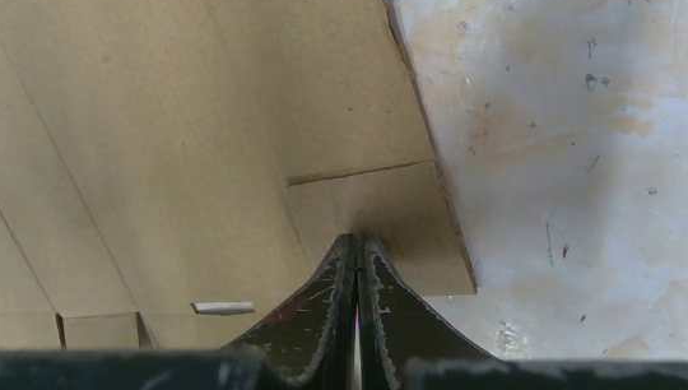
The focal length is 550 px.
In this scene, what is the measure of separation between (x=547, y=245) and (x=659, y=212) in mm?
26

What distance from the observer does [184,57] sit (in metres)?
0.155

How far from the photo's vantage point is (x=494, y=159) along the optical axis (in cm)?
12.7

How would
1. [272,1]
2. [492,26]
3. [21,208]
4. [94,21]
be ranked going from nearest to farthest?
[492,26] < [272,1] < [94,21] < [21,208]

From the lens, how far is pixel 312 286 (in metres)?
0.107

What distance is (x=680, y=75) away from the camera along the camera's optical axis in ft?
0.332

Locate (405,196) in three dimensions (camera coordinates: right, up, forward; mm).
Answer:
(16, 0, 140)

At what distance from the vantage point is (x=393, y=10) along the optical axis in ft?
0.403

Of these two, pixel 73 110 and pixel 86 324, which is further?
pixel 86 324

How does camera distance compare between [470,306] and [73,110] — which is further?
[73,110]

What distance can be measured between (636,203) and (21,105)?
7.82 inches

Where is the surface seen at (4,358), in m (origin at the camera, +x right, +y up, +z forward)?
(-0.021, -0.010, 0.035)

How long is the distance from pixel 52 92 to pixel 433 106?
0.133 metres

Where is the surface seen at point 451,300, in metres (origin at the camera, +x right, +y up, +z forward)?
(0.029, -0.028, 0.149)

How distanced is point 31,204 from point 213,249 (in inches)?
3.59

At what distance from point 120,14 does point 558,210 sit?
131 millimetres

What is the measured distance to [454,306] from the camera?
150 mm

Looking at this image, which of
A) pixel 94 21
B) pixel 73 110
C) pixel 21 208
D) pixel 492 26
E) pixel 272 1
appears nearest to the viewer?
pixel 492 26

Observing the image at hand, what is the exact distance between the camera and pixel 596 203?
11.9 cm

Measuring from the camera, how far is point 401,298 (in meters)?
0.099

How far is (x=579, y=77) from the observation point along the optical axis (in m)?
0.110

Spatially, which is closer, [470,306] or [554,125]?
[554,125]

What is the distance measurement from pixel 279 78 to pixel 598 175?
0.265ft
